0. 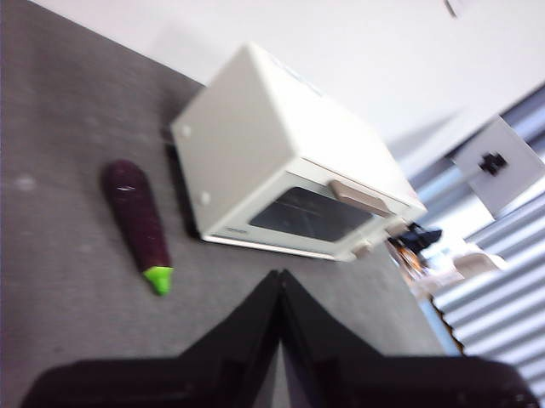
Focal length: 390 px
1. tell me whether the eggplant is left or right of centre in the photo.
left
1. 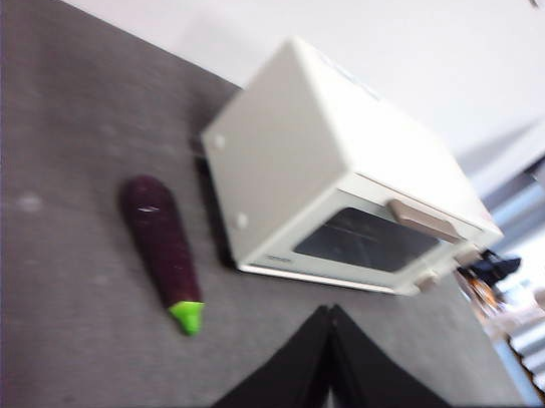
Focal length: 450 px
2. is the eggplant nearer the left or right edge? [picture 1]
left
